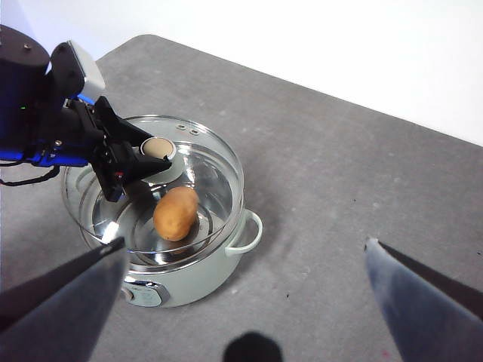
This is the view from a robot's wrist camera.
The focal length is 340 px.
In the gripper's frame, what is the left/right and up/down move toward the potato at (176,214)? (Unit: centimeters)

left 10.9 / down 16.7

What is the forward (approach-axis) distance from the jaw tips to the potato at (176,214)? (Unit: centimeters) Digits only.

35.3

